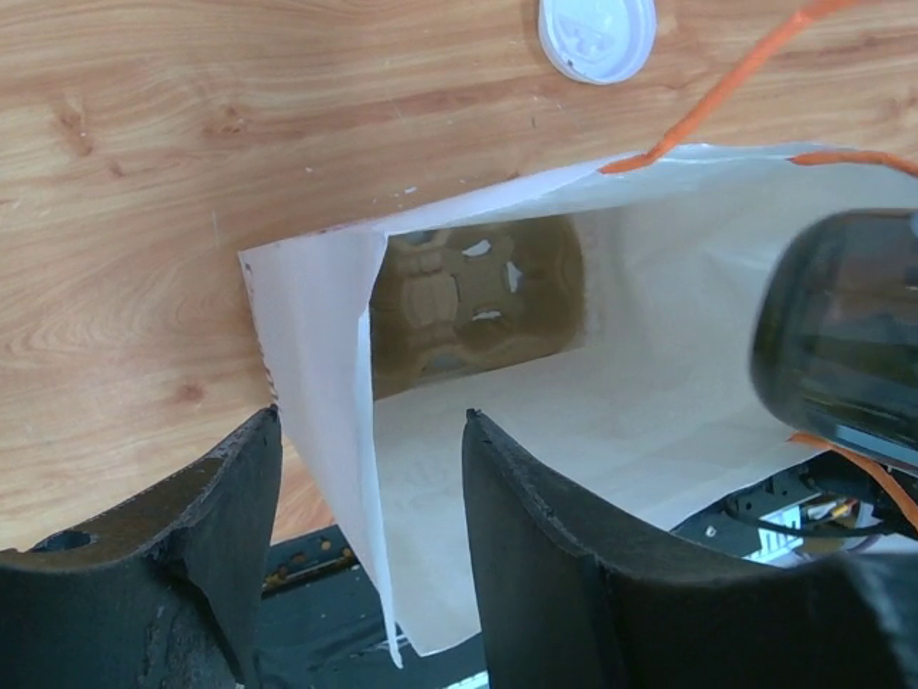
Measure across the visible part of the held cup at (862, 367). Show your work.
Actual size ~ 6.4 cm
Opposite edges: (862, 210), (862, 452)
Size in the image = 452 - 210 = 242 px
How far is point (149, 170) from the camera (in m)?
0.375
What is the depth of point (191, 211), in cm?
38.4
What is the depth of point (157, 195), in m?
0.378
